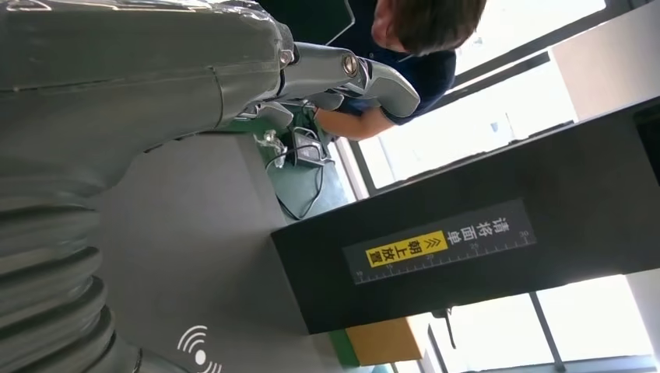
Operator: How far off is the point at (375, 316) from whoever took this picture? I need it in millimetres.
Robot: 393mm
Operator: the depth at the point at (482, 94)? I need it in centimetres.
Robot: 234.7cm
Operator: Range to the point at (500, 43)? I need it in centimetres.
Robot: 223.5cm
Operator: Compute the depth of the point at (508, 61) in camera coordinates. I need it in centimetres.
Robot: 224.1cm
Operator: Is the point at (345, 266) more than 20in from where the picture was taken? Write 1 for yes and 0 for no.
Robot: 0
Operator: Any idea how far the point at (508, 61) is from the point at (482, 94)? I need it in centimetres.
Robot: 25.9cm
